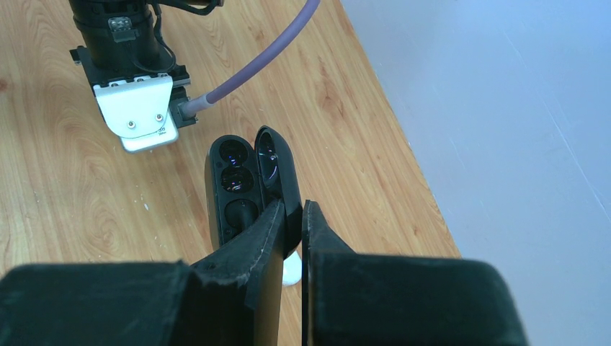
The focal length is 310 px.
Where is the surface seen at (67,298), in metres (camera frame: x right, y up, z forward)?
(-0.024, -0.013, 0.031)

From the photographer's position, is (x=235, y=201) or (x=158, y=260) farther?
(x=158, y=260)

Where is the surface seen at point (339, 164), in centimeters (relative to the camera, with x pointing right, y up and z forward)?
(6.3, 1.1, 52.6)

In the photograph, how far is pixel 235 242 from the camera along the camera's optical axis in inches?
3.63

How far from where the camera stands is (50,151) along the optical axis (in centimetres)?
33.4

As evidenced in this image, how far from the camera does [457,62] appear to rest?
1.699ft

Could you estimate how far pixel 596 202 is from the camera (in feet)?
1.374

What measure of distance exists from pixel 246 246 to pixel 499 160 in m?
0.537

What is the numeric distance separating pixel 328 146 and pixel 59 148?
1.199 ft

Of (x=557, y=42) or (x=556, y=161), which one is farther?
(x=556, y=161)

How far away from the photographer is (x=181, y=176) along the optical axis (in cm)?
39.4

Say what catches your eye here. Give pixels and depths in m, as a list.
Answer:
- open black charging case (231, 195): 0.145 m

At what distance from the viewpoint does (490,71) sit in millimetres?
482

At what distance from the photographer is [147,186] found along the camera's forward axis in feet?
1.214

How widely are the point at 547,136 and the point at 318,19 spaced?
450mm

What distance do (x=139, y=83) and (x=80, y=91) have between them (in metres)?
0.174

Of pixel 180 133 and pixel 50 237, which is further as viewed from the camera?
pixel 180 133

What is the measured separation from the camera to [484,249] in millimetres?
559
